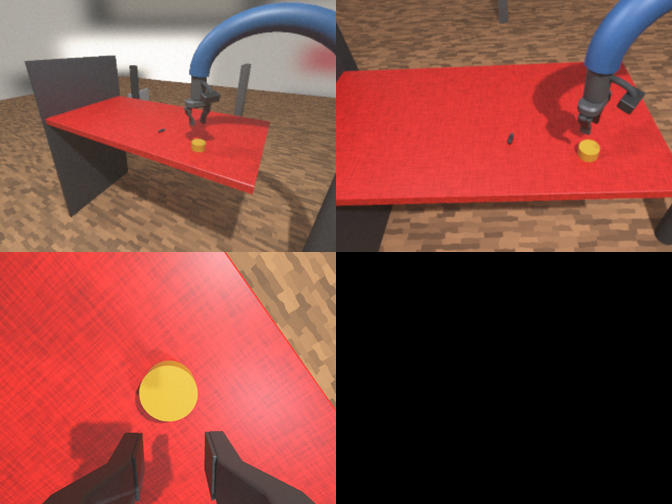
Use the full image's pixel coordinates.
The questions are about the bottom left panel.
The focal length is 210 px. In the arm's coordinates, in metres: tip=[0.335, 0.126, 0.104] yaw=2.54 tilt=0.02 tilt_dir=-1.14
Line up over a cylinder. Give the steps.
Cylinder: at (168, 391)
Where the gripper would land: (174, 404)
Offset right in the picture ≈ -0.005 m
Offset up in the picture ≈ 0.012 m
Picture right, in the arm's axes = (cos(yaw), sin(yaw)) = (cos(2.54), sin(2.54)) = (-0.824, 0.566)
Picture up, in the arm's axes = (-sin(yaw), cos(yaw)) = (-0.566, -0.824)
Move = offset right · picture right + offset up · picture up = -0.005 · (-0.824, 0.566) + 0.012 · (-0.566, -0.824) = (-0.003, -0.013) m
New position = tip + move = (0.335, 0.126) + (-0.003, -0.013) = (0.332, 0.113) m
Distance to move = √((-0.003)² + (-0.013)²) = 0.013 m
Lined up to begin with (within 0.02 m)? 0.013 < 0.02, so yes
